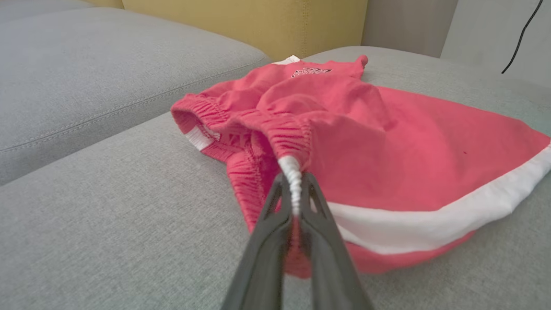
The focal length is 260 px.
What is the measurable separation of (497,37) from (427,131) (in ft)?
2.851

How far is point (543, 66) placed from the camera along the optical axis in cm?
70.5

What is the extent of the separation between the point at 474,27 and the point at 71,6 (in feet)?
5.644

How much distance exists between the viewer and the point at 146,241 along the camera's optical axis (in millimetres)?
157

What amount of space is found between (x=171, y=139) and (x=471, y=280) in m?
0.257

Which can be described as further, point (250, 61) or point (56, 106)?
point (250, 61)

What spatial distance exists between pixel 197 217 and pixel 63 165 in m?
0.165

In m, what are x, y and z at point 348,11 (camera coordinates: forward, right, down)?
(0.669, 0.193, -0.382)

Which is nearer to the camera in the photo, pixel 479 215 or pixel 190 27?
pixel 479 215

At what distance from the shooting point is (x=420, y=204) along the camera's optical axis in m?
0.164

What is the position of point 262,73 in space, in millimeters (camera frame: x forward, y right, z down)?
(332, -16, -105)

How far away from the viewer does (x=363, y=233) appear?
0.415ft

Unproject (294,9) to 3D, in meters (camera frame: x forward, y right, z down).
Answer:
(0.596, 0.046, -0.341)

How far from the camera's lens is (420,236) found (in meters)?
0.136

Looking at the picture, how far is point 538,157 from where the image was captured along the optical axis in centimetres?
20.2

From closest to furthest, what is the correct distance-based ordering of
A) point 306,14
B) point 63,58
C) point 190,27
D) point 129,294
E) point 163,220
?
1. point 129,294
2. point 163,220
3. point 63,58
4. point 306,14
5. point 190,27

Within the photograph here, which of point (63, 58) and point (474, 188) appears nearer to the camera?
point (474, 188)

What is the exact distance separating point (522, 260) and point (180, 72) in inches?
20.70

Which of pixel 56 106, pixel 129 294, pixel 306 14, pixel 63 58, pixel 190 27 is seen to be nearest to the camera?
pixel 129 294

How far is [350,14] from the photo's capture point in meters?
0.679

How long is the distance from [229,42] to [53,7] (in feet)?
4.037

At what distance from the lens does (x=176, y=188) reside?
193 mm

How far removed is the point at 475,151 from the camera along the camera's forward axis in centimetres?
20.4
